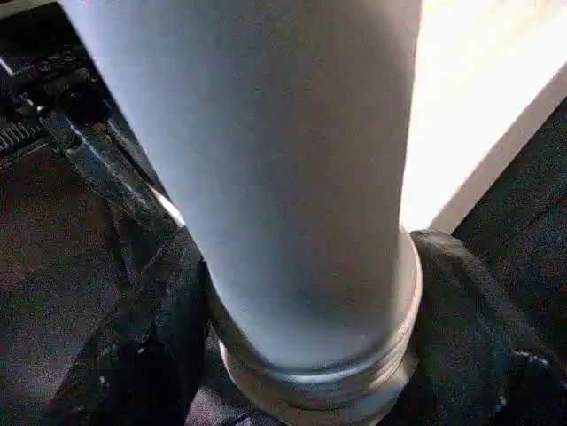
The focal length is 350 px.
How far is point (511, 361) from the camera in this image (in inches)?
2.36

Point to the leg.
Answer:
[283, 177]

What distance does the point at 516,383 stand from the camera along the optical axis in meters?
0.059

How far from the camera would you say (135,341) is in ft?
0.198
